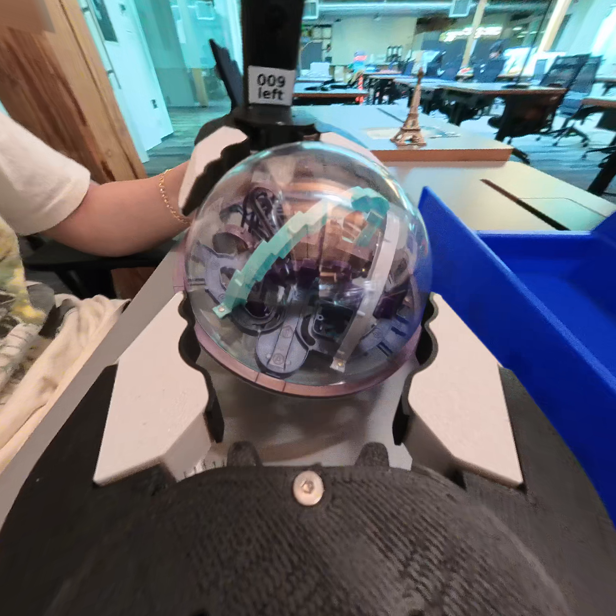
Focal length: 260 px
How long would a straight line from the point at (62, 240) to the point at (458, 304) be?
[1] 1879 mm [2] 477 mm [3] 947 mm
[2] 477 mm

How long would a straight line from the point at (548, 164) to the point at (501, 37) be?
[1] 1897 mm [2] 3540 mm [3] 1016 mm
[2] 3540 mm

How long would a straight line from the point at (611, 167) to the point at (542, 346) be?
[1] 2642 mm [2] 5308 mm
[1] 2642 mm

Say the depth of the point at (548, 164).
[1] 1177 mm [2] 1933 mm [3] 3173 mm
[3] 3173 mm

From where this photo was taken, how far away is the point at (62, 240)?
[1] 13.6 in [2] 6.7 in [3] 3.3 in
[1] 13.6 in

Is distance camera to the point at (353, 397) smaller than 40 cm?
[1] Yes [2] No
[1] Yes

